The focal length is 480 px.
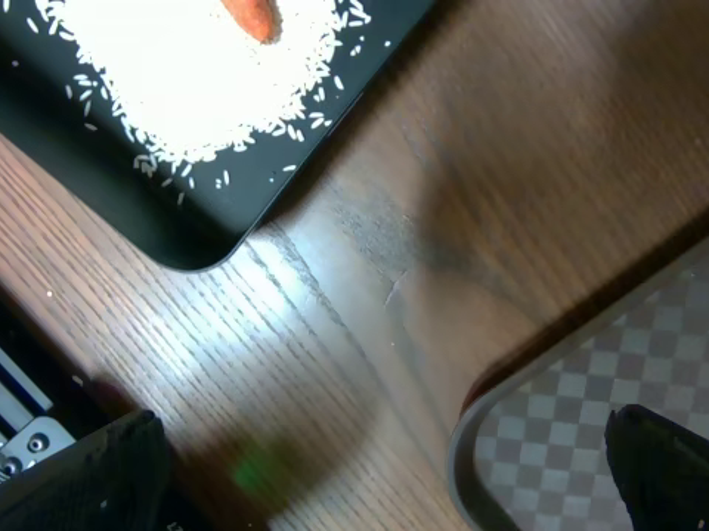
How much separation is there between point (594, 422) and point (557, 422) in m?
0.017

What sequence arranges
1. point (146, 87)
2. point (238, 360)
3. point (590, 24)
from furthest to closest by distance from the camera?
point (238, 360), point (146, 87), point (590, 24)

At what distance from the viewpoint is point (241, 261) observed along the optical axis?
0.234 meters

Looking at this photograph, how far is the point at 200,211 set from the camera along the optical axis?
23.0 cm

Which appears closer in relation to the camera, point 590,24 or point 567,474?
point 590,24

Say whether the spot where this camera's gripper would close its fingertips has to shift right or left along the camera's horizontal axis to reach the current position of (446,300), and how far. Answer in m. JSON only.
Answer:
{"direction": "right", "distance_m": 0.039}

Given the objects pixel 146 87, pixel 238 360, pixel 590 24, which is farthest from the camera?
pixel 238 360

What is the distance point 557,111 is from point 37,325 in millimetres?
275

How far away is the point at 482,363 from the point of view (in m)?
0.226

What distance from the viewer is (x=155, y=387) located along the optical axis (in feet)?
0.826

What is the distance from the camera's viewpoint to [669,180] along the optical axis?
0.202 meters

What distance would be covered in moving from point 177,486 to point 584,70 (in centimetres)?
28.6

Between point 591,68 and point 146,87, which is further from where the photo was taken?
point 146,87

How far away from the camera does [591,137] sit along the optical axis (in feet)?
0.669

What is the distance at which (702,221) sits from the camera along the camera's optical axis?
0.665 ft

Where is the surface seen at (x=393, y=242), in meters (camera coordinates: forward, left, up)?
(0.223, -0.018, 0.011)

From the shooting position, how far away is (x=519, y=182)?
0.692ft

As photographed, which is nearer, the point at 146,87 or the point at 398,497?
the point at 146,87

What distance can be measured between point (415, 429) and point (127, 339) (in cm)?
15.3

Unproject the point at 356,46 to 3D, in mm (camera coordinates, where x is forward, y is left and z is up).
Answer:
(206, -1, 94)

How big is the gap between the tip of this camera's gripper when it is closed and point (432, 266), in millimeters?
135

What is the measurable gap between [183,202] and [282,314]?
0.231 feet

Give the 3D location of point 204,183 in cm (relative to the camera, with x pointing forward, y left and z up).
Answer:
(22.7, 6.9, 3.8)

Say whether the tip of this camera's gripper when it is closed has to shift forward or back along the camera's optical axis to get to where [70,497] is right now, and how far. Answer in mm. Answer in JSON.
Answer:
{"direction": "back", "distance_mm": 24}

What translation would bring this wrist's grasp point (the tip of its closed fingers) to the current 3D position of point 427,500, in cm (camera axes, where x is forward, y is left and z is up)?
(14.7, -3.3, -8.6)

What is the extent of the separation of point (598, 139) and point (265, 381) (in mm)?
193

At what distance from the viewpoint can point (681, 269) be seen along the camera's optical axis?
204 mm
